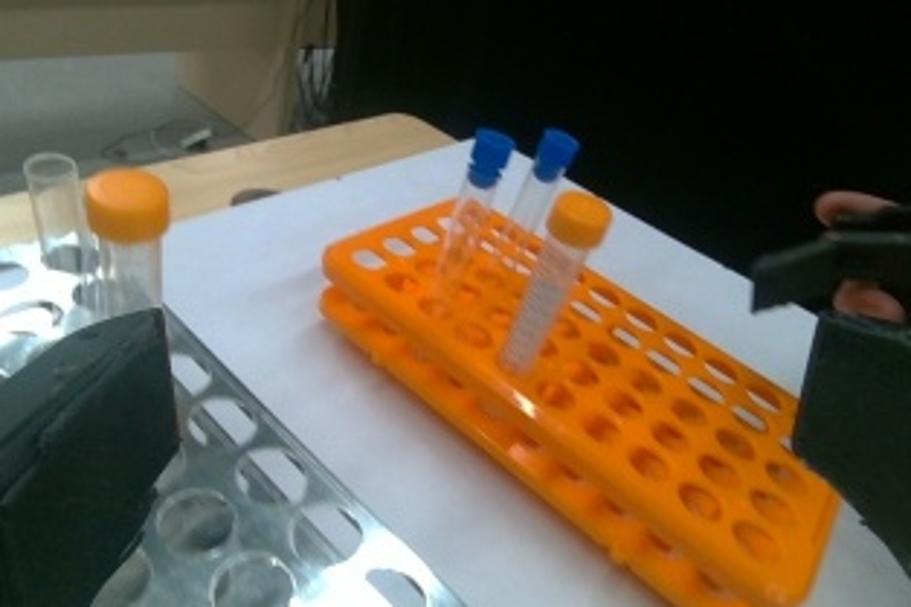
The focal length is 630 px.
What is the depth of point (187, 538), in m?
0.153
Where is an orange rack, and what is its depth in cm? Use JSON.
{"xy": [642, 428], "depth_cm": 26.0}
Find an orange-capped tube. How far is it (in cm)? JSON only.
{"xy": [578, 225], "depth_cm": 21.5}
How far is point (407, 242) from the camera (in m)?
0.335
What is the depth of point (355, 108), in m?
1.422
